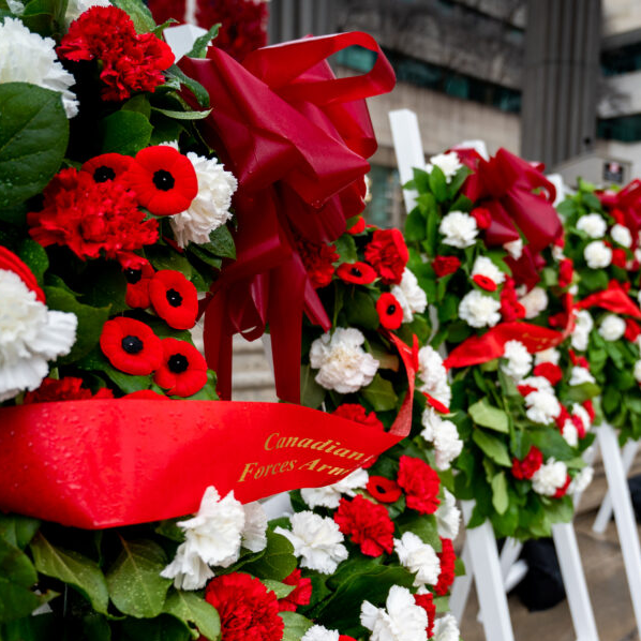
What's the depth of the white stand at [634, 551] in this frame?
Options: 2.03m | 4.47m
=> 2.03m
How far does the floral arrangement at [502, 340] extend at its longest?
Options: 0.68m | 0.19m | 0.36m | 1.26m
=> 0.68m
I need the actual distance from the floral arrangement at [502, 340] to the red satin ribbon streamer at [284, 184], not the on-screen one.
Options: 0.65m | 1.01m
=> 0.65m
depth from camera for the floral arrangement at [502, 340]
Options: 2.81m | 1.48m
=> 1.48m
I want to know how far the red satin ribbon streamer at [284, 184] is from the camera.
Options: 0.91m | 3.55m | 7.00m | 1.80m
=> 0.91m
